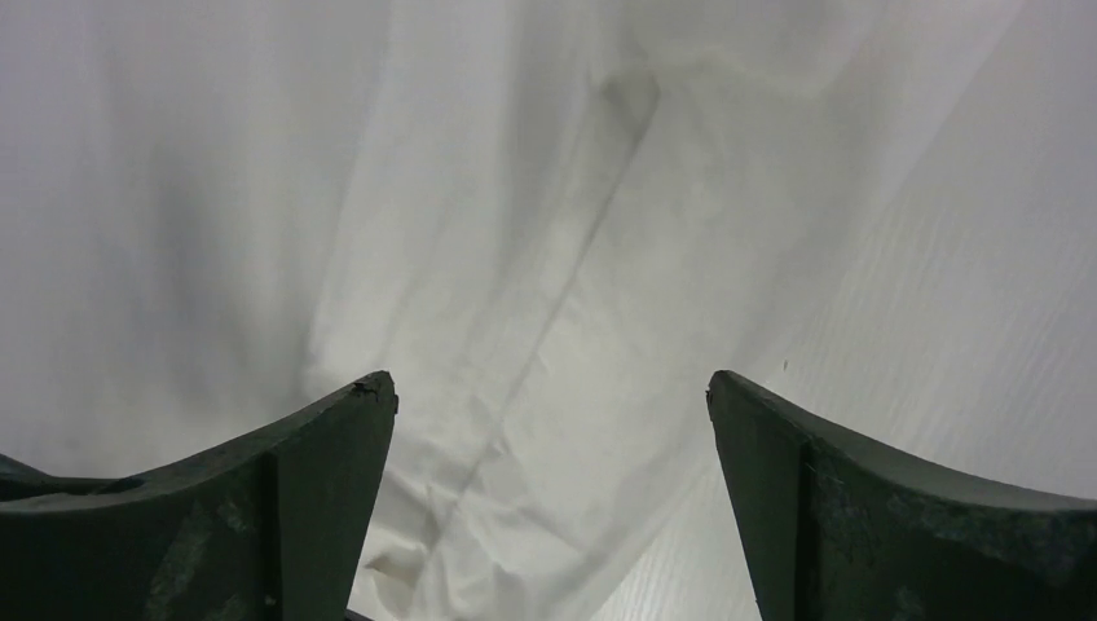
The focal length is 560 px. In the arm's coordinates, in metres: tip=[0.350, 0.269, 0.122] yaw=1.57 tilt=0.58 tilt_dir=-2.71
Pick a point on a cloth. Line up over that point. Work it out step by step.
Cloth: at (558, 203)
Going straight down, the gripper lands at: (626, 263)
Error right in the image: about -0.034 m
Error up in the image: about 0.027 m
Image right, in the arm's axes = (cos(yaw), sin(yaw)) = (cos(1.57), sin(1.57)) = (0.001, 1.000)
Image up, in the arm's axes = (-sin(yaw), cos(yaw)) = (-1.000, 0.001)
Move = error right * image right + error up * image up = -0.034 * (0.001, 1.000) + 0.027 * (-1.000, 0.001) = (-0.027, -0.034) m
New position = tip + move = (0.350, 0.269) + (-0.027, -0.034) = (0.323, 0.235) m
Length of the move = sqrt((-0.027)^2 + (-0.034)^2) = 0.043 m
Lined up before moving (within 0.02 m)? 0.043 >= 0.02, so no
